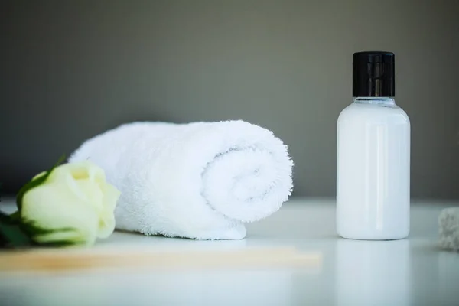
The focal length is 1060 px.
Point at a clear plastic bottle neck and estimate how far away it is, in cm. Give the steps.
Pixel: (375, 100)
Edge pixels: (353, 99), (395, 101)
Size in the image = √((395 - 353)² + (101 - 99)²) = 42 px
Real size ≈ 2.5 cm
Depth = focal length · real size / size in the image = 1060 · 2.5 / 42 = 63.1 cm
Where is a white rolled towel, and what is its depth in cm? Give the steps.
Pixel: (193, 176)
Edge pixels: (69, 161), (291, 182)
Size in the image = √((291 - 69)² + (182 - 161)²) = 223 px
Real size ≈ 12.9 cm
Depth = focal length · real size / size in the image = 1060 · 12.9 / 223 = 61.3 cm
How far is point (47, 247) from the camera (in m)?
0.580
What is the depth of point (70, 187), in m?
0.553
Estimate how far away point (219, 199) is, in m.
0.592
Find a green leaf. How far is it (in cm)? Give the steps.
Pixel: (35, 183)
Edge pixels: (16, 201), (64, 156)
Size in the image = √((64 - 16)² + (201 - 156)²) = 66 px
Real size ≈ 3.5 cm
Depth = focal length · real size / size in the image = 1060 · 3.5 / 66 = 56.2 cm
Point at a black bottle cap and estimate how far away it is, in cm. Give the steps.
Pixel: (373, 74)
Edge pixels: (373, 51), (374, 96)
Size in the image = √((374 - 373)² + (96 - 51)²) = 45 px
Real size ≈ 2.6 cm
Depth = focal length · real size / size in the image = 1060 · 2.6 / 45 = 61.2 cm
